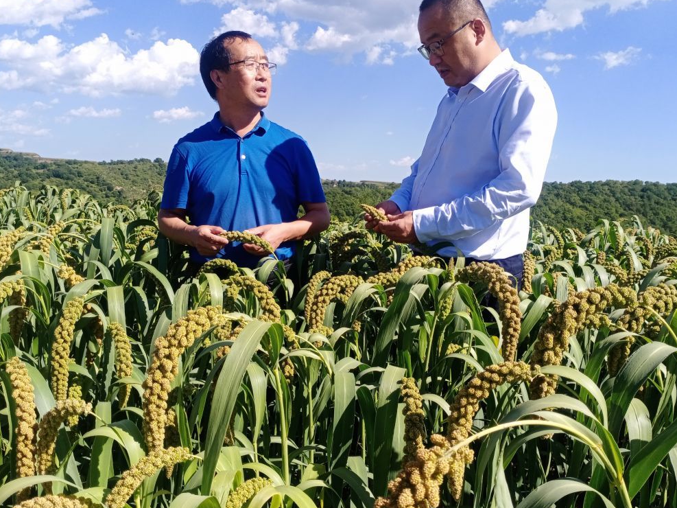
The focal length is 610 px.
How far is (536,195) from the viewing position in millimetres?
2796

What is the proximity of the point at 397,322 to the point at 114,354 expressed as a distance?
3.04 ft

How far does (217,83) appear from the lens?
3.47 metres

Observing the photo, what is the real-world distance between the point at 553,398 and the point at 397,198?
2418mm

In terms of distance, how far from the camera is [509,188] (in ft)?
9.08

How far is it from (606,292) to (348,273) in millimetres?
2034

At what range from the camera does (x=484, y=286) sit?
2407 mm

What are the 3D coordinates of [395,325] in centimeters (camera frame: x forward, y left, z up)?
(198, -19, -23)

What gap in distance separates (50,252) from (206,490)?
2.13 metres

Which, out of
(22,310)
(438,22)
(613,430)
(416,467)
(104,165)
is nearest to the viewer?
(416,467)

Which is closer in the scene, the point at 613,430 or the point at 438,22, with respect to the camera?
the point at 613,430

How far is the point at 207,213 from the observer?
344 cm

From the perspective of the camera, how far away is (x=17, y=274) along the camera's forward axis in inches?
82.3

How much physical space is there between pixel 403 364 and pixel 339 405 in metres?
0.47

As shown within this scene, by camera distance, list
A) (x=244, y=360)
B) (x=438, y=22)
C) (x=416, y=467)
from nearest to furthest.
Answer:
(x=416, y=467), (x=244, y=360), (x=438, y=22)

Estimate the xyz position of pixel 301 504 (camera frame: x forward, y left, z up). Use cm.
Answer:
(124, 8, -51)

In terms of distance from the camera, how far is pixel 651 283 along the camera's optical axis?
108 inches

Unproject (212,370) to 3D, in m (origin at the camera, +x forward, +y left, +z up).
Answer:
(1.46, 0.30, -0.28)

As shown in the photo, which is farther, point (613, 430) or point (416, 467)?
point (613, 430)

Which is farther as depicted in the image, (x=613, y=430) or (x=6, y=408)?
(x=6, y=408)

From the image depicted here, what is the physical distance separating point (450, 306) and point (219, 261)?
91cm

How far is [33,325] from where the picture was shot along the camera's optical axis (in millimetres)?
2497

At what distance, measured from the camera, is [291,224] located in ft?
10.9
